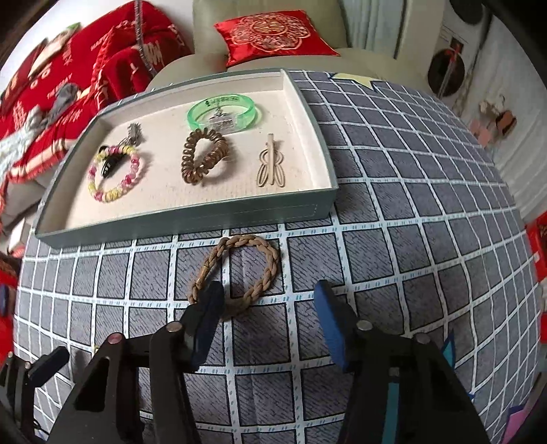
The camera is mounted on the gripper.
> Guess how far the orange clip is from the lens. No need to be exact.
Not found.
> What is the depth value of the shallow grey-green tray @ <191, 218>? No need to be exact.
~0.13 m.
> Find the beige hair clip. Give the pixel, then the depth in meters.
<269, 167>, 0.17 m
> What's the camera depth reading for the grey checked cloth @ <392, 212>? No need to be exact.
~0.15 m.
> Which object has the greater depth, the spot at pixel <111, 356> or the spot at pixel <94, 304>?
The spot at pixel <94, 304>.
